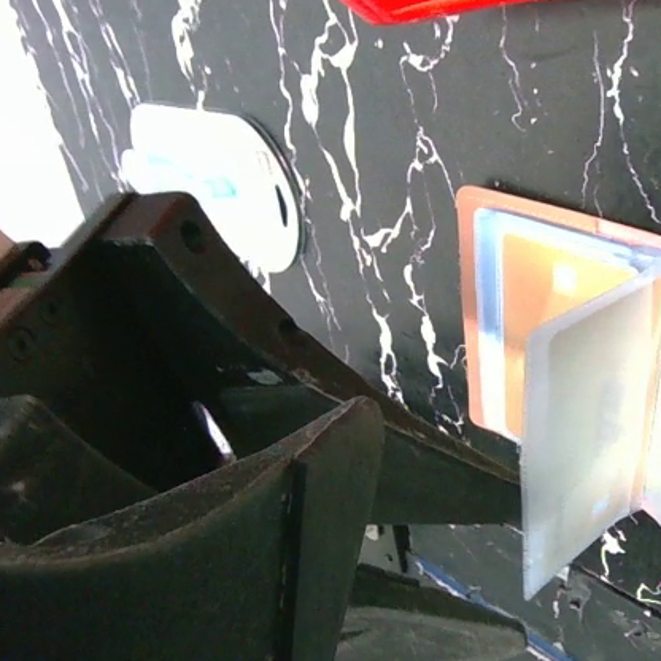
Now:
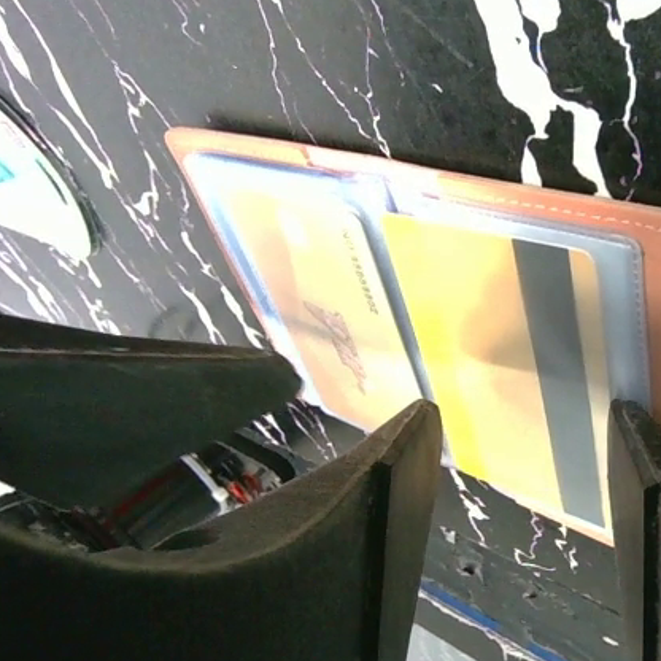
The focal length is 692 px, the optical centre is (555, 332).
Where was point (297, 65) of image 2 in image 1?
[615, 162]
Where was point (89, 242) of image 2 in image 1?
[292, 260]
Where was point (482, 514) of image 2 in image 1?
[618, 547]
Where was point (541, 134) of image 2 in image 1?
out of view
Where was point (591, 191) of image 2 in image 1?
out of view
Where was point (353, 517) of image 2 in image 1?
on the gripper
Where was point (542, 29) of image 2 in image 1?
out of view
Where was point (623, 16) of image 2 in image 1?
out of view
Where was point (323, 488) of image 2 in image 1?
on the gripper
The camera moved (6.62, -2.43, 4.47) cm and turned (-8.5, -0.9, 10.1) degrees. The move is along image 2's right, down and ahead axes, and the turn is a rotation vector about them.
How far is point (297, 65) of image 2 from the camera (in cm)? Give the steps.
Match in image 1: (615, 162)
Lens distortion: small
Without the rotation = (615, 162) rotated by (8.5, 0.9, -10.1) degrees = (588, 39)
Disparity in x = 588 − 297 = 291 px
Pixels from centre = 588 − 555 = 33 px
Depth = (focal length × move right − pixels from centre × move ahead) / disparity = (692 × 6.62 − 33 × 4.47) / 291 = (4581.04 − 147.51) / 291 = 4433.53 / 291 = 15.2 cm
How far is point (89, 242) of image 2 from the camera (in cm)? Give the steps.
Match in image 1: (292, 260)
Lens distortion: small
Without the rotation = (292, 260) rotated by (8.5, 0.9, -10.1) degrees = (281, 203)
Disparity in x = 281 − 89 = 192 px
Pixels from centre = 281 − 555 = -274 px
Depth = (focal length × move right − pixels from centre × move ahead) / disparity = (692 × 6.62 − (-274) × 4.47) / 192 = (4581.04 − (-1224.78)) / 192 = 5805.82 / 192 = 30.2 cm
